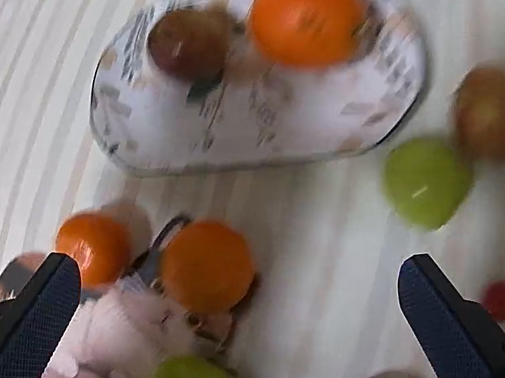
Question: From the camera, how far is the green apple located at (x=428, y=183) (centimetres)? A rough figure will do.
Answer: Estimated at 24 cm.

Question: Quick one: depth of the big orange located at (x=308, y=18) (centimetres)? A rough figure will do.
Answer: 26 cm.

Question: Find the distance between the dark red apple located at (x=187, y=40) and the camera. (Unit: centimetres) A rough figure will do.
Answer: It's about 30 cm away.

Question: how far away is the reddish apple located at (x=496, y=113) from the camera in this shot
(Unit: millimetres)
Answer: Close to 224 mm.

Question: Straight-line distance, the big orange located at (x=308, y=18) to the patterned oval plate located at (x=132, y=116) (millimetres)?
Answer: About 179 mm apart.

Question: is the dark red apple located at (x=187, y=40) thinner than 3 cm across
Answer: no

